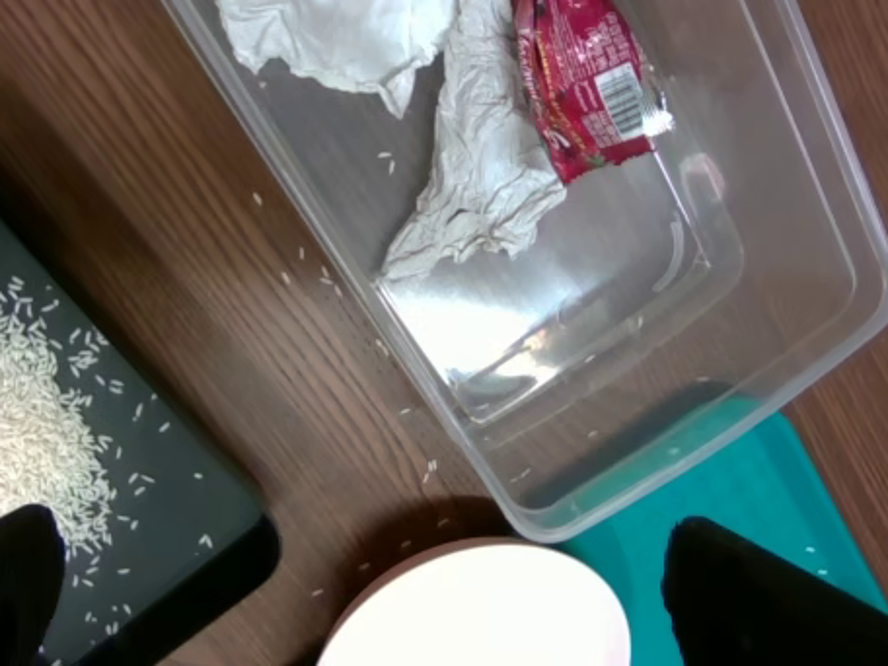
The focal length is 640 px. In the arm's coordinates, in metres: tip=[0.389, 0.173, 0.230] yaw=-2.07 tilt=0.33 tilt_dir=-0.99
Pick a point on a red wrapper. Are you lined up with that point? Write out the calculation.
Red wrapper: pixel (583, 61)
Where the gripper would land: (291, 305)
Error right in the image ≈ 0.128 m
Error up in the image ≈ 0.116 m
Image right, in the arm's axes = (cos(yaw), sin(yaw)) = (cos(-2.07), sin(-2.07)) = (-0.479, -0.878)
Image up, in the arm's axes = (-sin(yaw), cos(yaw)) = (0.878, -0.479)
Move = error right · image right + error up · image up = 0.128 · (-0.479, -0.878) + 0.116 · (0.878, -0.479) = (0.041, -0.168) m
New position = tip + move = (0.389, 0.173) + (0.041, -0.168) = (0.430, 0.005) m
Distance to move = √(0.041² + (-0.168)²) = 0.173 m
Lined up (within 0.02 m)? 0.173 ≥ 0.02, so no
